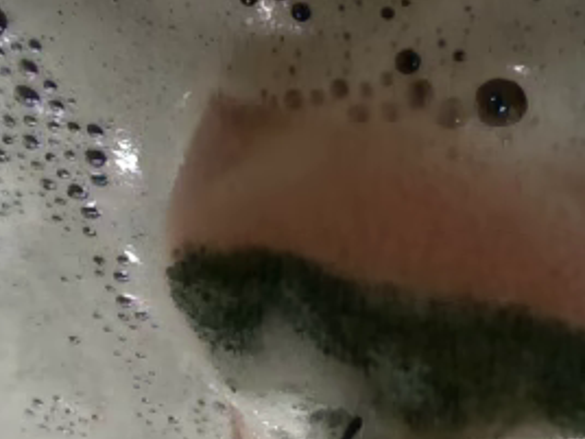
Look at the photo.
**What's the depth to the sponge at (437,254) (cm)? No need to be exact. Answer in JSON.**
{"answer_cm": 8}

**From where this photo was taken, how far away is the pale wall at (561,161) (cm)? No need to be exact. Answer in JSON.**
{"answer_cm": null}

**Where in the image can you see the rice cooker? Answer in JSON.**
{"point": null}

